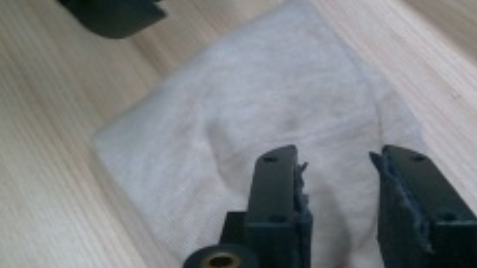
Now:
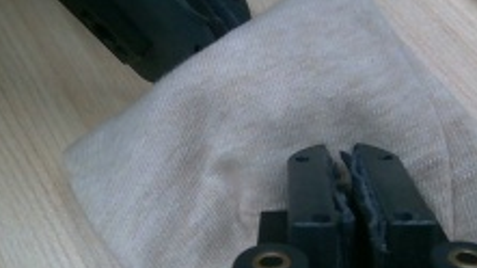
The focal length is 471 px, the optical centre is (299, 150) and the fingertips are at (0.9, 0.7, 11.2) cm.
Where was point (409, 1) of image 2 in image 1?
[366, 15]
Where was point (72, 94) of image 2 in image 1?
[89, 92]
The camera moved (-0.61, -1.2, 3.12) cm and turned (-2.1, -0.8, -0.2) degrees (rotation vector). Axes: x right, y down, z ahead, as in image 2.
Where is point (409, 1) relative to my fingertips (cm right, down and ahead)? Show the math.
In image 1: (366, 15)
Lens distortion: small
Corrected for the turn = (366, 15) rotated by (2.1, 0.8, 0.2) degrees = (374, -4)
Disparity in x = 374 − 409 = -35 px
Pixels from centre = 374 − 299 = 75 px
Depth = (focal length × move right − pixels from centre × move ahead) ÷ disparity = (471 × (-0.61) − 75 × 3.12) ÷ (-35) = (-287.31 − 234) ÷ (-35) = -521.31 ÷ (-35) = 14.9 cm
Right of the camera = (x − centre x) × depth ÷ focal length = (409 − 299) × 14.9 ÷ 471 = 3.5 cm
Down from the camera = (y − centre y) × depth ÷ focal length = (1 − 150) × 14.9 ÷ 471 = -4.7 cm
From the fingertips = (right, down, depth) − fingertips = (3.5, -4.7, 14.9) − (0.9, 0.7, 11.2) = (2.6, -5.4, 3.7) cm
Would the fingertips close on that exact spot? no
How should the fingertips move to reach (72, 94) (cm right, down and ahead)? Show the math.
In image 1: (89, 92)
Lens distortion: small
Corrected for the turn = (89, 92) rotated by (2.1, 0.8, 0.2) degrees = (96, 74)
Disparity in x = 96 − 72 = 24 px
Pixels from centre = 96 − 299 = -203 px
Depth = (focal length × move right − pixels from centre × move ahead) ÷ disparity = (471 × (-0.61) − (-203) × 3.12) ÷ 24 = (-287.31 − (-633.36)) ÷ 24 = 346.05 ÷ 24 = 14.4 cm
Right of the camera = (x − centre x) × depth ÷ focal length = (72 − 299) × 14.4 ÷ 471 = -6.9 cm
Down from the camera = (y − centre y) × depth ÷ focal length = (94 − 150) × 14.4 ÷ 471 = -1.7 cm
From the fingertips = (right, down, depth) − fingertips = (-6.9, -1.7, 14.4) − (0.9, 0.7, 11.2) = (-7.8, -2.4, 3.2) cm
Would the fingertips close on that exact spot? no
